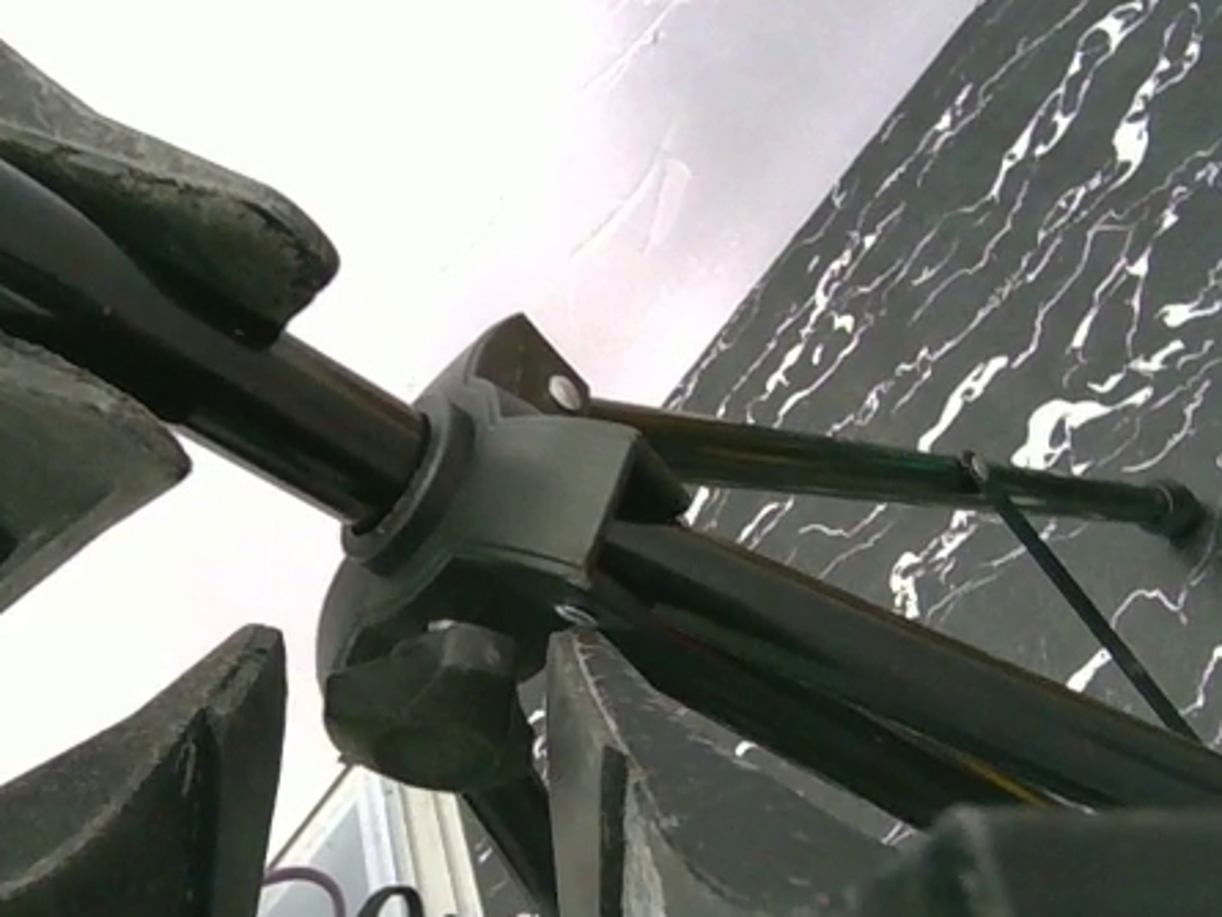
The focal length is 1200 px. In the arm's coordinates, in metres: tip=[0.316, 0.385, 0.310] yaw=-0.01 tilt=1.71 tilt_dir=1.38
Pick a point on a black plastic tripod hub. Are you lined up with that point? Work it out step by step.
Black plastic tripod hub: pixel (487, 509)
Going straight down, the gripper lands at: (421, 656)
Error right in the picture ≈ 0.016 m
Error up in the picture ≈ 0.012 m
Picture right, in the arm's axes = (cos(yaw), sin(yaw)) = (cos(-0.01), sin(-0.01)) = (1.000, -0.010)
Picture up, in the arm's axes = (-sin(yaw), cos(yaw)) = (0.010, 1.000)
Move = error right × picture right + error up × picture up = 0.016 × (1.000, -0.010) + 0.012 × (0.010, 1.000) = (0.016, 0.012) m
Target = tip + move = (0.316, 0.385) + (0.016, 0.012) = (0.332, 0.397) m
Length of the move = √(0.016² + 0.012²) = 0.02000 m
Lined up (within 0.02 m)? 0.02000 ≥ 0.02, so no
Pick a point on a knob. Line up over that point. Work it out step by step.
Knob: pixel (432, 704)
Going straight down, the gripper lands at: (421, 656)
Error right in the picture ≈ -0.002 m
Error up in the picture ≈ -0.005 m
Picture right, in the arm's axes = (cos(yaw), sin(yaw)) = (cos(-0.01), sin(-0.01)) = (1.000, -0.010)
Picture up, in the arm's axes = (-sin(yaw), cos(yaw)) = (0.010, 1.000)
Move = error right × picture right + error up × picture up = -0.002 × (1.000, -0.010) + (-0.005) × (0.010, 1.000) = (-0.002, -0.005) m
Target = tip + move = (0.316, 0.385) + (-0.002, -0.005) = (0.314, 0.380) m
Length of the move = √((-0.002)² + (-0.005)²) = 0.005 m
Lined up before moving (within 0.02 m)? 0.005 < 0.02, so yes
